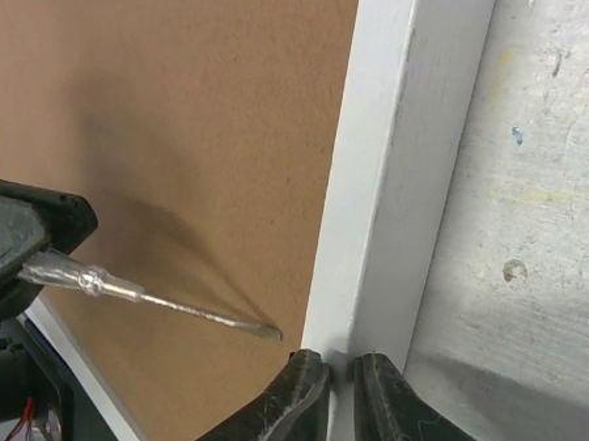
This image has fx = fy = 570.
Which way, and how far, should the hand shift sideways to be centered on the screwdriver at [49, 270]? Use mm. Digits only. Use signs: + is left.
101

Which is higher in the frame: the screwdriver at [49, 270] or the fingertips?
the screwdriver at [49, 270]

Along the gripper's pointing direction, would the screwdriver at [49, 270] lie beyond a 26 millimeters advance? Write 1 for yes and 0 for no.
1

